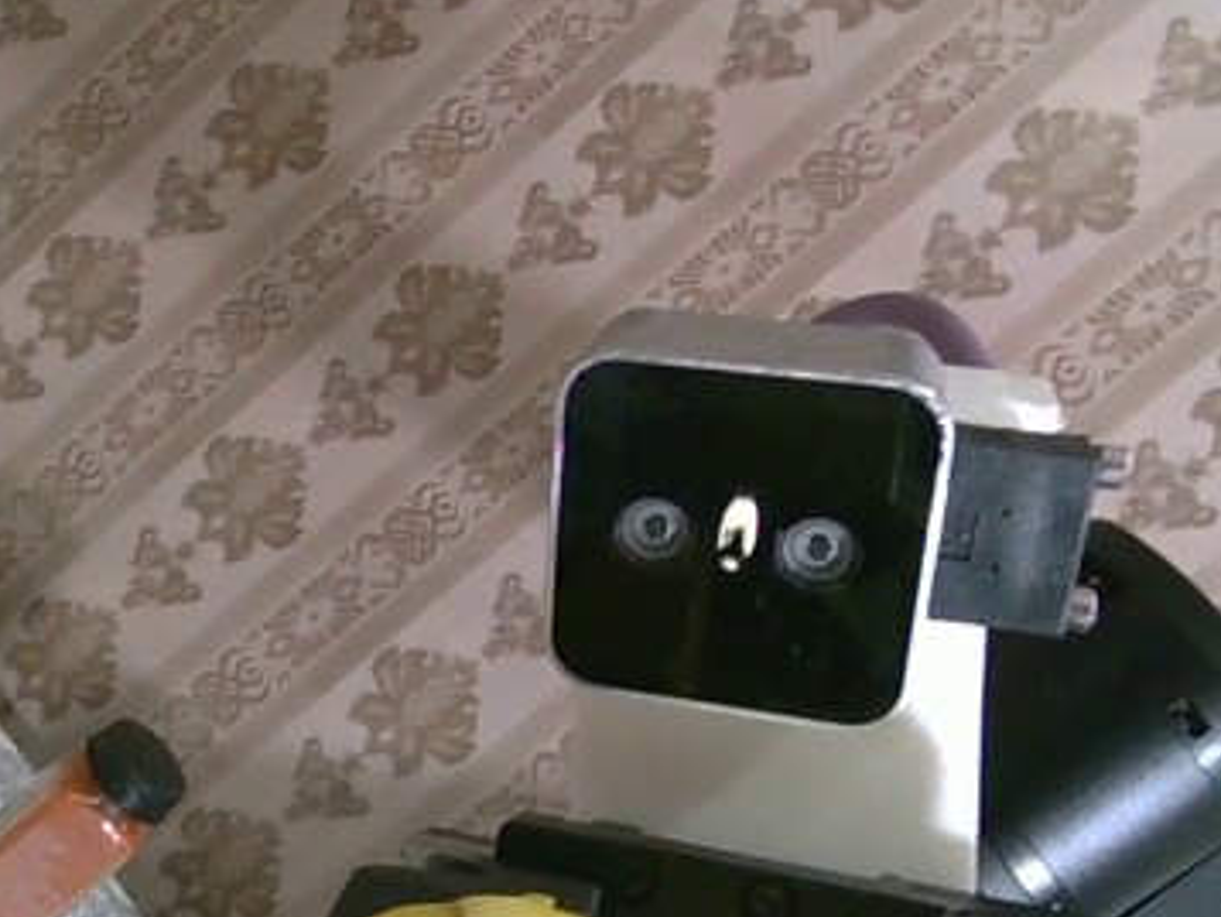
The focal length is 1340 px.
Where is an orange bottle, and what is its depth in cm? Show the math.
Location: (35, 863)
Edges: (22, 804), (95, 886)
Apparent size = sqrt((95 - 22)**2 + (886 - 804)**2) = 110 px
True size ~ 4.2 cm
Distance from the camera = focal length * true size / apparent size = 1340 * 4.2 / 110 = 51.2 cm
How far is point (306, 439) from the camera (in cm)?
69.1
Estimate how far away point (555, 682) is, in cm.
66.7
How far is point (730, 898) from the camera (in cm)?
15.6
